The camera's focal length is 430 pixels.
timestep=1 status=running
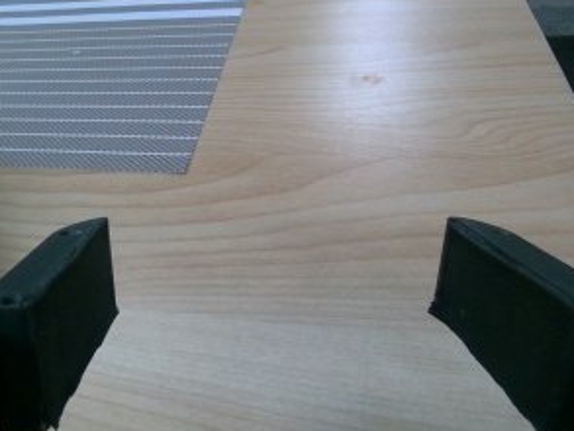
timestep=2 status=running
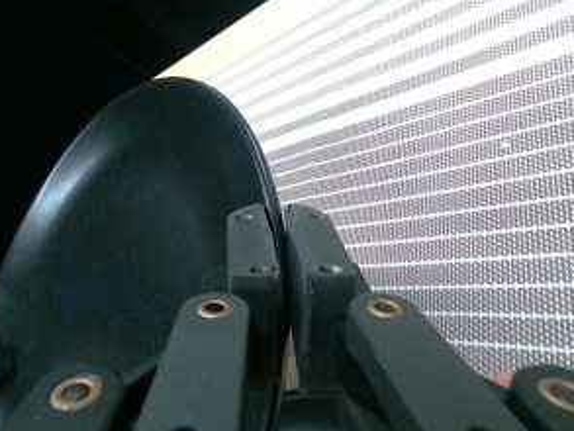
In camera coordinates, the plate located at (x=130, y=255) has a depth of 190 millimeters.
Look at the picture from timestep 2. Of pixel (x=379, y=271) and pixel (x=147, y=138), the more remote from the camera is pixel (x=379, y=271).
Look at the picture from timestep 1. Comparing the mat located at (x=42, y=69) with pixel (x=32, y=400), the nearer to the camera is pixel (x=32, y=400).
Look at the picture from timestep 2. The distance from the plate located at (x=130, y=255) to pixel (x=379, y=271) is 130 millimeters.
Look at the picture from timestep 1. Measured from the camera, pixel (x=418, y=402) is 137 millimeters away.
